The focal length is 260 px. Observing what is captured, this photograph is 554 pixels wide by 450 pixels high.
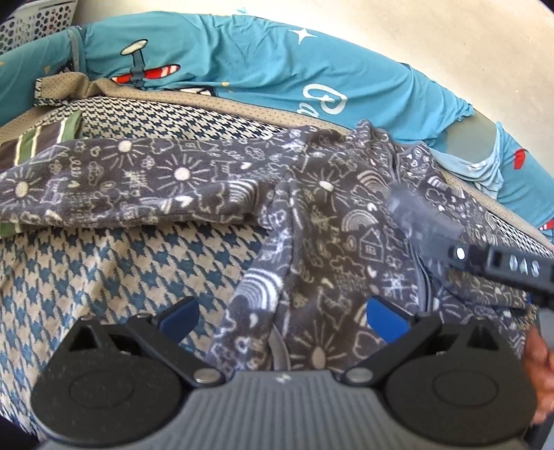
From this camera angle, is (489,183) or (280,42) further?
(489,183)

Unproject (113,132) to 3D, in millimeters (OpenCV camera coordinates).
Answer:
(-242, -152, 288)

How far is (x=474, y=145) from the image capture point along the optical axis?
393 mm

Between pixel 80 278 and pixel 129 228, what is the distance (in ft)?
0.209

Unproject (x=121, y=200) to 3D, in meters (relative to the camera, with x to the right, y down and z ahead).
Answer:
(-0.148, -0.034, 0.202)

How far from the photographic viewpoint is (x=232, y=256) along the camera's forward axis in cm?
21.9

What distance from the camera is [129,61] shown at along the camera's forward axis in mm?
359

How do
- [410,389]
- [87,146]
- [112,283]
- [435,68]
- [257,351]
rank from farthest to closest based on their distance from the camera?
1. [435,68]
2. [87,146]
3. [112,283]
4. [257,351]
5. [410,389]

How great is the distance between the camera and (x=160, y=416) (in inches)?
1.62

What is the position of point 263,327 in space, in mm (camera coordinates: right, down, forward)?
(-12, 55, 151)

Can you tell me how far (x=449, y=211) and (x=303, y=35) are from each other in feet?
1.241

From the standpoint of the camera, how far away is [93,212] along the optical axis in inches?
7.06

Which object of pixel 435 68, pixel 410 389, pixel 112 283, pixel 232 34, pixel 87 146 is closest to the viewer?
pixel 410 389

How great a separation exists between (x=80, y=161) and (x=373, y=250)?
318mm

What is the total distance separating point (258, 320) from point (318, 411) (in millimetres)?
110

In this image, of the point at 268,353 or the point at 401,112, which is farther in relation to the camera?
the point at 401,112

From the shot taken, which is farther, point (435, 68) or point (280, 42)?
point (435, 68)

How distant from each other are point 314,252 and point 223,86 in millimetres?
341

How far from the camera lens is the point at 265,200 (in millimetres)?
236

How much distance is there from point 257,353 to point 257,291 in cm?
4.5

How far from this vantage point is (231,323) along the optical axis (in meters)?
0.152

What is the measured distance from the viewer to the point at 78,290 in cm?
15.1

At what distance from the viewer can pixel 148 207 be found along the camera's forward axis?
0.195 meters
